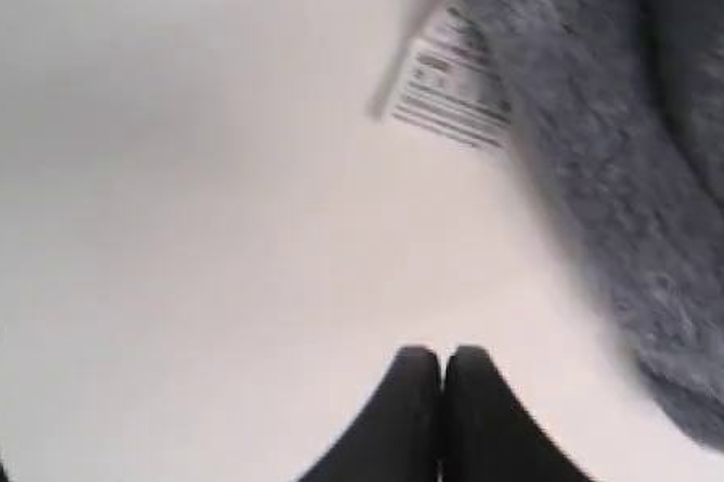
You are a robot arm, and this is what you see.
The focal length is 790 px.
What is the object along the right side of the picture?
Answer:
It is a piece of fuzzy dark grey fabric.
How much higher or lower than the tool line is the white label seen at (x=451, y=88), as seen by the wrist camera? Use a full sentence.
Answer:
To bring the jaws onto the white label seen at (x=451, y=88) vertically in the wrist view, the gripper should travel 39 mm up.
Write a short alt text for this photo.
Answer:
Gripper near grey fabric with a white tag
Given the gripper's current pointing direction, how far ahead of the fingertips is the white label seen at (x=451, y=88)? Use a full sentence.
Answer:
The forward distance from the fingertips along the tool axis to the white label seen at (x=451, y=88) is 81 mm.
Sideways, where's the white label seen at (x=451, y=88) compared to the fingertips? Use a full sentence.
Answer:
The side offset from the fingertips to the white label seen at (x=451, y=88) works out to 4 mm right.
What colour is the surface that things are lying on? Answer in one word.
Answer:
White
